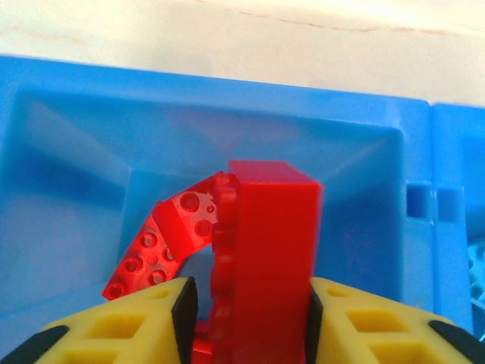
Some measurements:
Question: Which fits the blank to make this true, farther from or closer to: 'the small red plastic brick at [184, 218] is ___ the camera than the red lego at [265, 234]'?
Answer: farther from

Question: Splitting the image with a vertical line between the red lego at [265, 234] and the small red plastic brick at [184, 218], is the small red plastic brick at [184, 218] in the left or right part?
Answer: left

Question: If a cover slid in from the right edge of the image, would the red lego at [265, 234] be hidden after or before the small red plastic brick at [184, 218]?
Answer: before

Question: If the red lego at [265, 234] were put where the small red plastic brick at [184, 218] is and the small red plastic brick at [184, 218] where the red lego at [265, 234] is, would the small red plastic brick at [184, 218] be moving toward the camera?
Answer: yes

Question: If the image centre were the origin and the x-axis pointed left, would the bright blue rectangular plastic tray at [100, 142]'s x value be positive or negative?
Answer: positive

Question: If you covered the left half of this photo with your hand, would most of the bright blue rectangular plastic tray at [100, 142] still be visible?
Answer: no

